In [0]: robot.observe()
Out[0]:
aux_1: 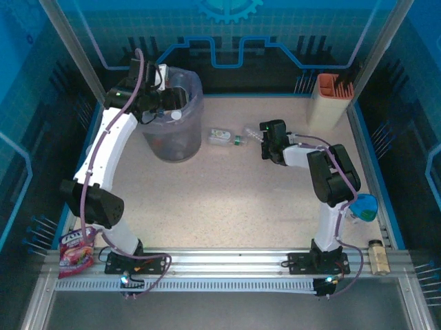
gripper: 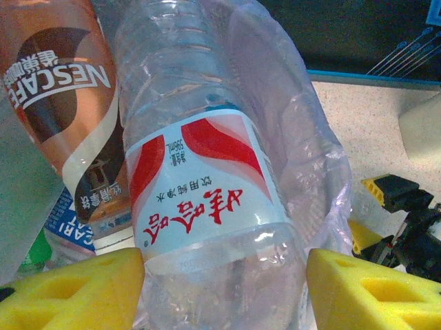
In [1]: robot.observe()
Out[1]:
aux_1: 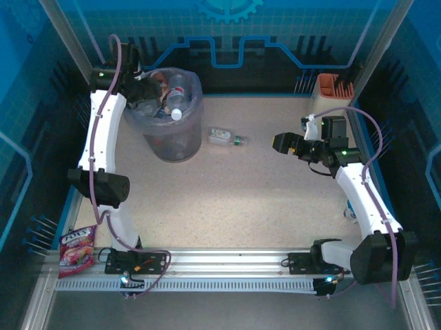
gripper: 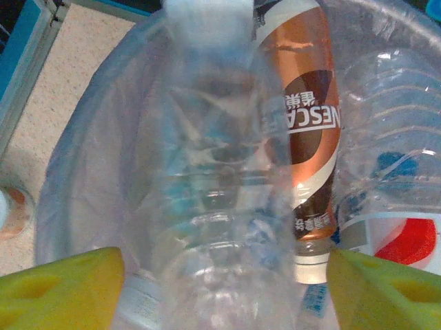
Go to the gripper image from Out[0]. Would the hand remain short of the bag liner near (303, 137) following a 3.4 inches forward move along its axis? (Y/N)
N
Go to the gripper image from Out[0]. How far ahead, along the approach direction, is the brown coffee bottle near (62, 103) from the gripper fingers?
Roughly 2.1 inches.
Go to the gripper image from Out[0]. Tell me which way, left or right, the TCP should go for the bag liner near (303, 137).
Hmm, right.
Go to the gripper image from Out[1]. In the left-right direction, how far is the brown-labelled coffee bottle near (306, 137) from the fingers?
Should be 1.7 inches to the right.
